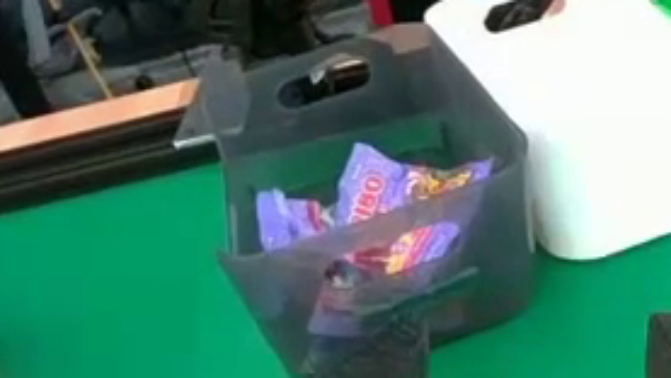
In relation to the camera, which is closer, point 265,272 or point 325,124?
point 265,272

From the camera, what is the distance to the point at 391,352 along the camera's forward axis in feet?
0.29

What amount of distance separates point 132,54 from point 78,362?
2.21 metres

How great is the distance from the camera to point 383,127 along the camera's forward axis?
0.50 metres

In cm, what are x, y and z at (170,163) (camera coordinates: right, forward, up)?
(-11.4, 57.5, 1.7)

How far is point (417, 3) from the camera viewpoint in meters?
0.93

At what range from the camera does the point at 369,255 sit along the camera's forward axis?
314 mm

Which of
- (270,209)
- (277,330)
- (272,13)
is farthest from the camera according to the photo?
(272,13)

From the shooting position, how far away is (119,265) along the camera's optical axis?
1.606 ft

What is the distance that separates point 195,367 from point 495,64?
0.861 feet

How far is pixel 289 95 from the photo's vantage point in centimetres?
51.4

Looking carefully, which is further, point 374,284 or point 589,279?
point 589,279

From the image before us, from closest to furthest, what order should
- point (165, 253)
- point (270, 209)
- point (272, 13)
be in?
point (270, 209)
point (165, 253)
point (272, 13)

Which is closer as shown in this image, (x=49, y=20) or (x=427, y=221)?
(x=427, y=221)

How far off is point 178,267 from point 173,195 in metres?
0.09

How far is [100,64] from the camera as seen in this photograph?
2.46 m

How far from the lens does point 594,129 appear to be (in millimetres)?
325

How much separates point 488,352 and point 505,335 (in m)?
0.01

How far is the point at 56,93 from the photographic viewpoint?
7.710ft

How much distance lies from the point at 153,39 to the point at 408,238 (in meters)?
2.35

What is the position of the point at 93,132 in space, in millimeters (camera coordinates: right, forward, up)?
(-190, 655, 44)

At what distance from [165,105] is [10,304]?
0.772 ft

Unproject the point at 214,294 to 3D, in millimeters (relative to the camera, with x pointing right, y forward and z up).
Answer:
(-64, 437, -58)
